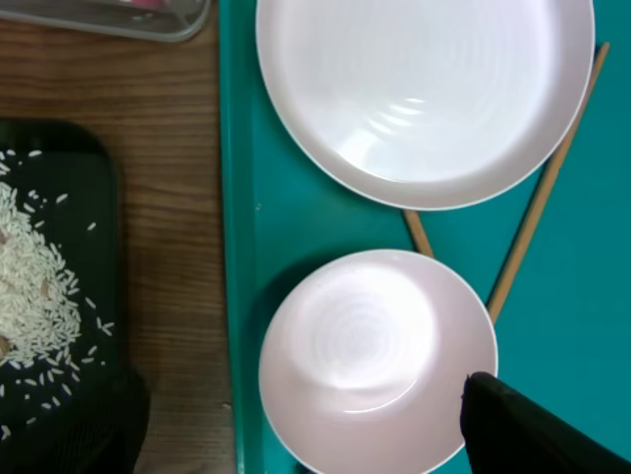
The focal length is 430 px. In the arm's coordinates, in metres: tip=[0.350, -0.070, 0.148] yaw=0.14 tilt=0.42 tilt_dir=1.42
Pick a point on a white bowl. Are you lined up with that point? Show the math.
White bowl: at (380, 337)
Spot straight below the gripper: (272, 283)
Gap right in the image ≈ 0.061 m
Gap up in the image ≈ -0.029 m
Image right, in the arm's axes = (cos(yaw), sin(yaw)) = (cos(0.14), sin(0.14)) = (0.990, 0.140)
Image up, in the arm's axes = (-sin(yaw), cos(yaw)) = (-0.140, 0.990)
Move = gap right × image right + gap up × image up = 0.061 × (0.990, 0.140) + (-0.029) × (-0.140, 0.990) = (0.064, -0.020) m
New position = tip + move = (0.350, -0.070) + (0.064, -0.020) = (0.414, -0.090) m
Distance to move = √(0.064² + (-0.020)²) = 0.067 m
Lined up (within 0.02 m)? 0.067 ≥ 0.02, so no
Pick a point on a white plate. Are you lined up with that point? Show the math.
White plate: at (427, 90)
Spot straight below the gripper: (272, 283)
Gap right in the image ≈ 0.088 m
Gap up in the image ≈ 0.111 m
Image right, in the arm's axes = (cos(yaw), sin(yaw)) = (cos(0.14), sin(0.14)) = (0.990, 0.140)
Image up, in the arm's axes = (-sin(yaw), cos(yaw)) = (-0.140, 0.990)
Move = gap right × image right + gap up × image up = 0.088 × (0.990, 0.140) + 0.111 × (-0.140, 0.990) = (0.072, 0.122) m
New position = tip + move = (0.350, -0.070) + (0.072, 0.122) = (0.422, 0.052) m
Distance to move = √(0.072² + 0.122²) = 0.142 m
Lined up (within 0.02 m)? 0.142 ≥ 0.02, so no
